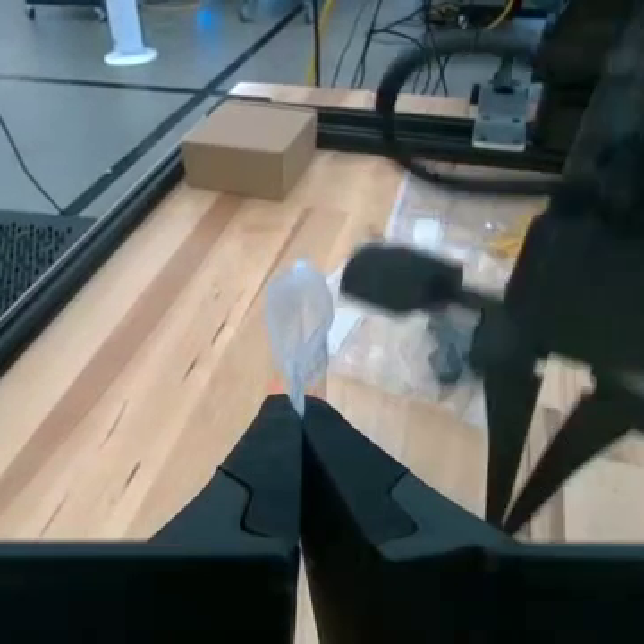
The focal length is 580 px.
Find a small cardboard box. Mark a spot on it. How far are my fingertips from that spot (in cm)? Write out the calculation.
Where the fingertips would meet: at (298, 429), depth: about 11.0 cm
Small cardboard box: at (249, 145), depth: about 54.8 cm
Ahead = object depth - fingertip depth = 54.8 - 11.0 = 43.8 cm
Right of the fingertips: about -0.5 cm
Down from the fingertips: about -19.1 cm
Distance = sqrt(ahead^2 + right^2 + down^2) = sqrt(43.8^2 + (-0.5)^2 + (-19.1)^2) = 47.8 cm
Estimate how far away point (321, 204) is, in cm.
55.7
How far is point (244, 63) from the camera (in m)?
3.243
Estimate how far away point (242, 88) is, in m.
0.801
